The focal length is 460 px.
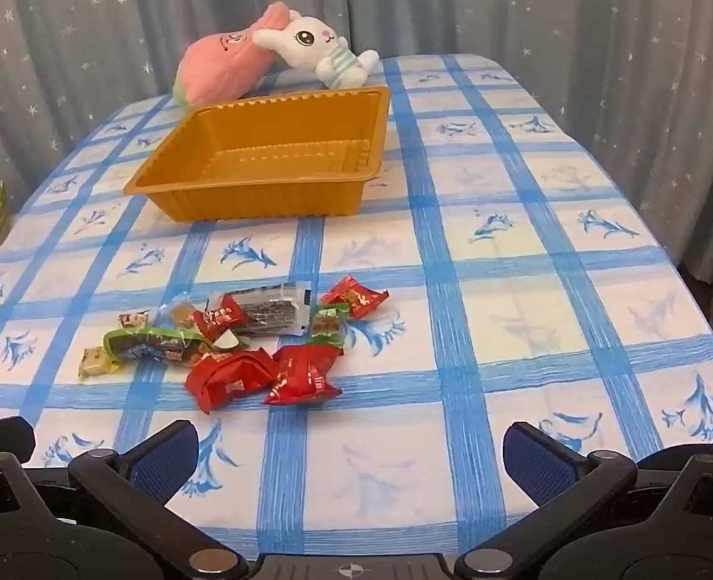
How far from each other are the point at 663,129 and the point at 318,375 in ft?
3.957

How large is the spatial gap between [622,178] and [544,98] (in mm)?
399

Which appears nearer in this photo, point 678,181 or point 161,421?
point 161,421

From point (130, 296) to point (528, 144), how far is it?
49.8 cm

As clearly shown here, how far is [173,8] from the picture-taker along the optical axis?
0.813 m

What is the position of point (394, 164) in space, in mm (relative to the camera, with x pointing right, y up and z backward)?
(45, 148, -541)

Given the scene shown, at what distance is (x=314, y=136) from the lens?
0.588m

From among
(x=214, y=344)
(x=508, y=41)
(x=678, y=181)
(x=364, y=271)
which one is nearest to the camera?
(x=214, y=344)

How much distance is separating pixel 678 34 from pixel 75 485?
1.309m

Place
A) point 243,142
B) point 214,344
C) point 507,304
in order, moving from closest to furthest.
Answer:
1. point 214,344
2. point 507,304
3. point 243,142

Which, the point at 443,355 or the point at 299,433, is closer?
the point at 299,433

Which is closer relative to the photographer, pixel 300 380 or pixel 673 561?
pixel 673 561

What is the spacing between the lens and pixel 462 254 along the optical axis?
16.18 inches

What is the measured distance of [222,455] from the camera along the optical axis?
0.950ft

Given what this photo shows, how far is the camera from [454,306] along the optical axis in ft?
1.205

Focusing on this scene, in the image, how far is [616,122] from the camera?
1.074 meters

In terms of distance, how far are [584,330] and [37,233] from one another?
0.664 metres

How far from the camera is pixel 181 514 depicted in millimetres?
259

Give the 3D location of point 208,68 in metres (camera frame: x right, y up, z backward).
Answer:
(-0.236, 0.360, -0.671)

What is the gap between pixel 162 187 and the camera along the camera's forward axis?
1.443 ft

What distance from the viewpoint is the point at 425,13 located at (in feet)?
2.809

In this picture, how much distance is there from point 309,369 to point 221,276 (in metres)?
0.175

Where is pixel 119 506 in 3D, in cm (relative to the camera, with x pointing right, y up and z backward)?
(-4.0, -3.6, -6.6)
